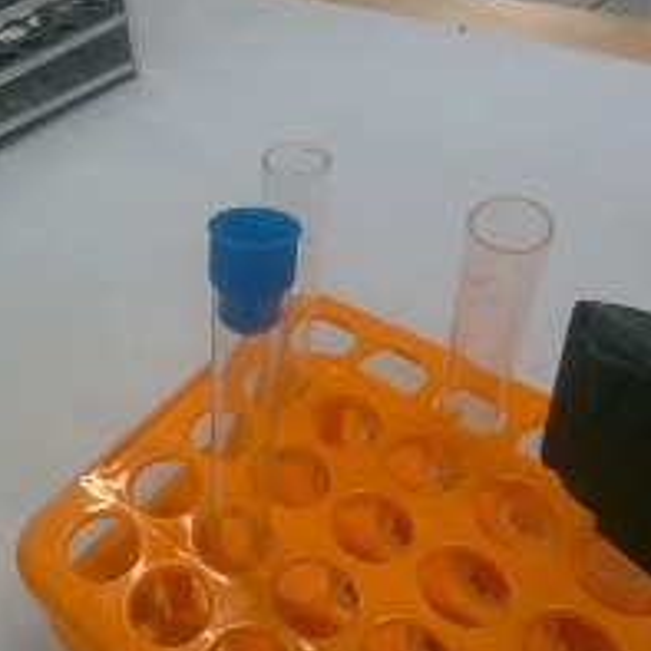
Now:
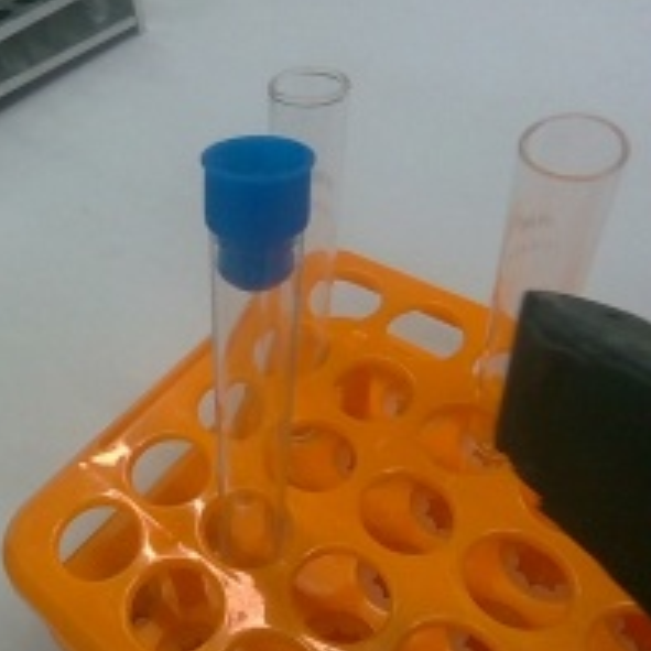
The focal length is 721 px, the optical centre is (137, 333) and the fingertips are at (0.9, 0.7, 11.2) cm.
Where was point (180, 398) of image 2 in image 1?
[176, 423]
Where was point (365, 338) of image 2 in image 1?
[340, 373]
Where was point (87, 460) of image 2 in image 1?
[92, 477]
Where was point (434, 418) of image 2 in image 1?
[400, 445]
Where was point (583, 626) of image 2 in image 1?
[518, 624]
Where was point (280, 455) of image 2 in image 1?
[264, 475]
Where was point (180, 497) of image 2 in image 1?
[173, 511]
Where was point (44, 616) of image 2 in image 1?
[53, 612]
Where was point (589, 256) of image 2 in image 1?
[527, 311]
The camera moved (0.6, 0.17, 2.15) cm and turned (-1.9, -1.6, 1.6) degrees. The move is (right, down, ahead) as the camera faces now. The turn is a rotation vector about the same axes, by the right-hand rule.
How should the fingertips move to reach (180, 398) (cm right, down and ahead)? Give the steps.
Same point in image 1: (176, 423)
Lens distortion: small
Without the rotation = (176, 423) rotated by (1.9, 1.6, -1.6) degrees = (198, 398)
Parallax in x = 198 - 180 = 18 px
Pixels from centre = 198 - 137 = 61 px
Depth = (focal length × move right - pixels from centre × move ahead) / parallax = (721 × 0.6 - 61 × 2.15) / 18 = (432.6 - 131.15) / 18 = 301.45 / 18 = 16.7 cm
Right of the camera = (x - centre x) × depth / focal length = (180 - 137) × 16.7 / 721 = 1.0 cm
Down from the camera = (y - centre y) × depth / focal length = (398 - 333) × 16.7 / 721 = 1.5 cm
Offset = (right, down, depth) - fingertips = (1.0, 1.5, 16.7) - (0.9, 0.7, 11.2) = (0.1, 0.8, 5.5) cm
Between the fingers? no
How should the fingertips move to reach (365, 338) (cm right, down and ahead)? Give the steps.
Same point in image 1: (340, 373)
Lens distortion: small
Without the rotation = (340, 373) rotated by (1.9, 1.6, -1.6) degrees = (362, 343)
Parallax in y = 343 - 338 = 5 px, too small to triangulate
Depth ≈ 17.5 cm
Right of the camera = (x - centre x) × depth / focal length = (365 - 137) × 17.5 / 721 = 5.5 cm
Down from the camera = (y - centre y) × depth / focal length = (338 - 333) × 17.5 / 721 = 0.1 cm
Offset = (right, down, depth) - fingertips = (5.5, 0.1, 17.5) - (0.9, 0.7, 11.2) = (4.6, -0.6, 6.3) cm
Between the fingers? no
